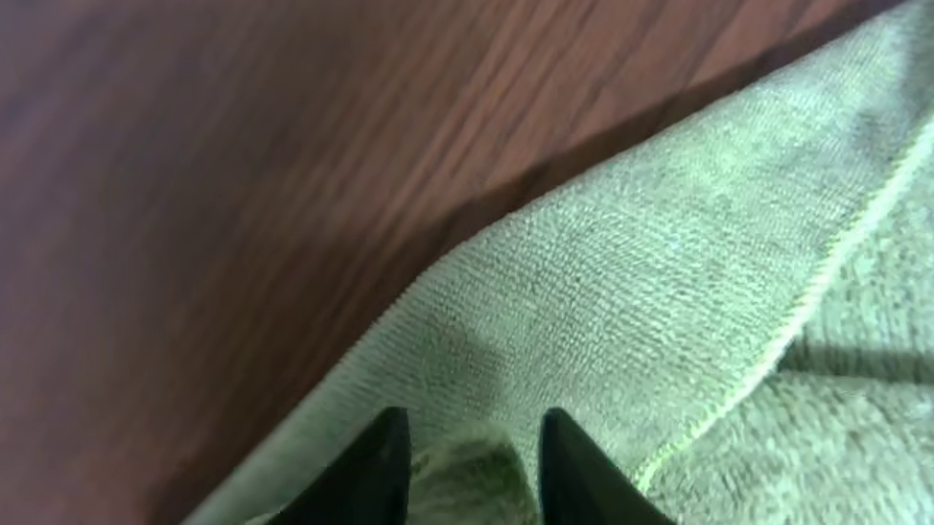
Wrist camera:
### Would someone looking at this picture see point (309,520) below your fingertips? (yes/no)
Yes.

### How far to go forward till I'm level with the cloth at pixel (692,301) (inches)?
Close to 0.8 in.

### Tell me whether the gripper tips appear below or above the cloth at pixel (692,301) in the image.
The gripper tips appear below the cloth at pixel (692,301) in the image.

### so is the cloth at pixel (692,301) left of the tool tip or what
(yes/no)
no

